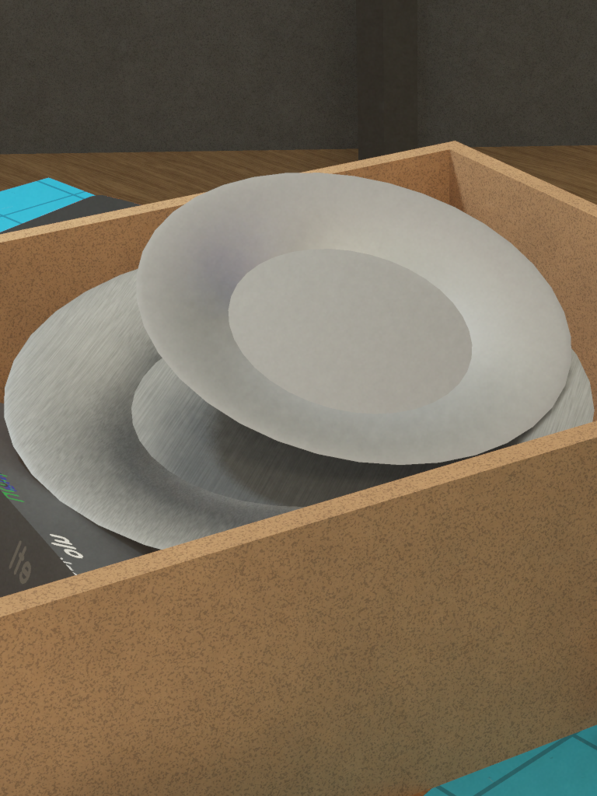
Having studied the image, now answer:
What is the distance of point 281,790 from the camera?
1.965ft

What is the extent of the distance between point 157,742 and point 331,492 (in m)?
0.15

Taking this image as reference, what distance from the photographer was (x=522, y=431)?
0.70m

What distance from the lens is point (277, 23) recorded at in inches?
129.10

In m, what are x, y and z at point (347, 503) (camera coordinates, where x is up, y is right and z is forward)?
(-0.033, 0.016, 0.574)

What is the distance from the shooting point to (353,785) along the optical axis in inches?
24.19

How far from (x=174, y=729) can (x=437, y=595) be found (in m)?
0.10

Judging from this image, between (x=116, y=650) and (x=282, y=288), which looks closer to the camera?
(x=116, y=650)

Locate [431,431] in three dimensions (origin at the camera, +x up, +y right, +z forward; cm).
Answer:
(-1.3, 5.1, 69.8)

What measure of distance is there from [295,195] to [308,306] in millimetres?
65

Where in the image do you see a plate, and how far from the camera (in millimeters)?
(354, 318), 752 millimeters

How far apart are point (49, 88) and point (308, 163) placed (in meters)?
0.50

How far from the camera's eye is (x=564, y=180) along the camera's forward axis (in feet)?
10.43

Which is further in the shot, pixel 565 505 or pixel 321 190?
pixel 321 190

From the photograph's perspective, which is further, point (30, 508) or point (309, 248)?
point (309, 248)

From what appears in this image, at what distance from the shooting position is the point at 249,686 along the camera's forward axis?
57.5cm

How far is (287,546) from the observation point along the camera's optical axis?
0.56 metres

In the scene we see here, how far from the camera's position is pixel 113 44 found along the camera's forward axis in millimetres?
3308
